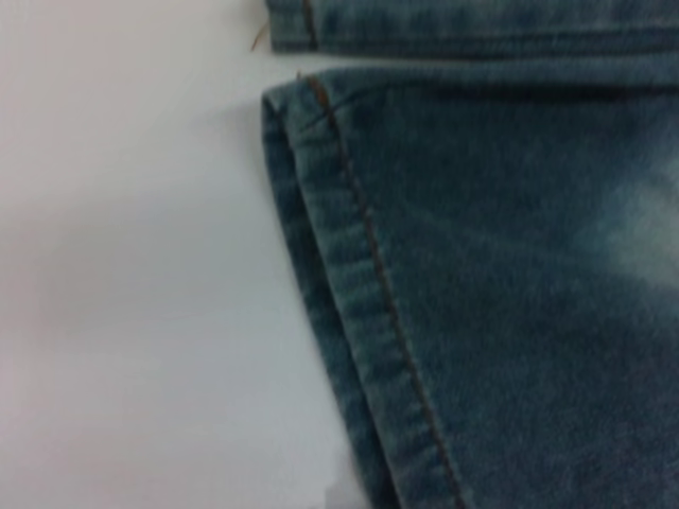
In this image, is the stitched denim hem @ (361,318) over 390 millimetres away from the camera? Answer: no
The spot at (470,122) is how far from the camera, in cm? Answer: 21.5 centimetres
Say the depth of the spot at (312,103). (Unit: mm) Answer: 208 millimetres
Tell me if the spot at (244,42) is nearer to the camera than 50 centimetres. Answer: yes
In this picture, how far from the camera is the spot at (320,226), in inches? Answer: 8.3 inches
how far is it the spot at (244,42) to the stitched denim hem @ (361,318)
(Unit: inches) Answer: 4.3 inches
